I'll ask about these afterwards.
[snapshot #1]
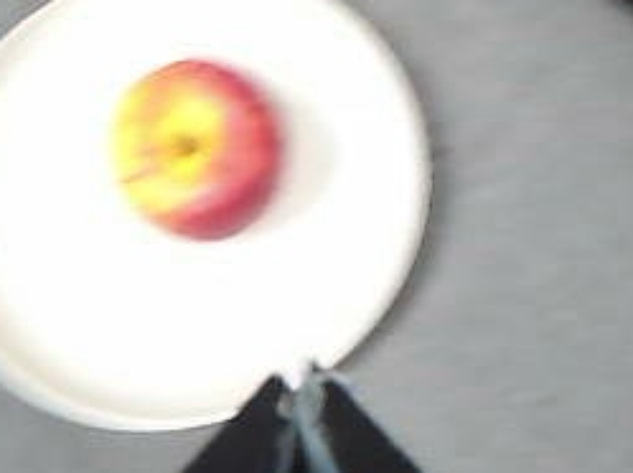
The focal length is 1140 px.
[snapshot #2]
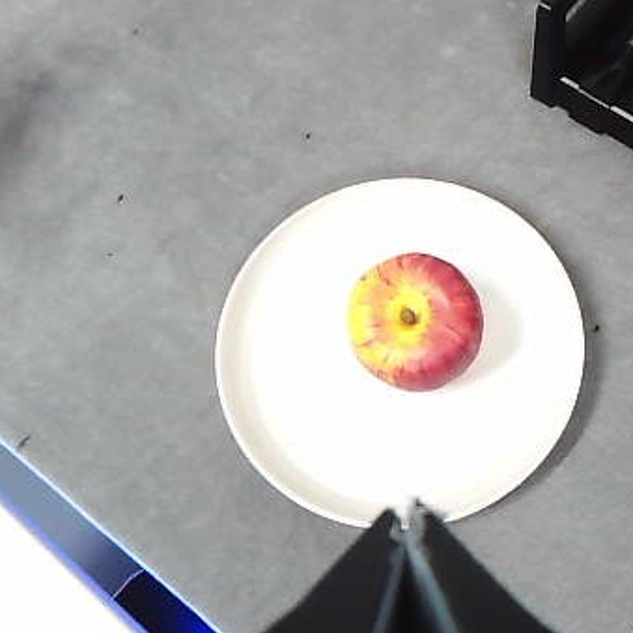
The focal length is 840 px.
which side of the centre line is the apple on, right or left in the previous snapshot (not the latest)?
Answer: Left
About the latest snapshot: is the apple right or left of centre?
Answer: Right
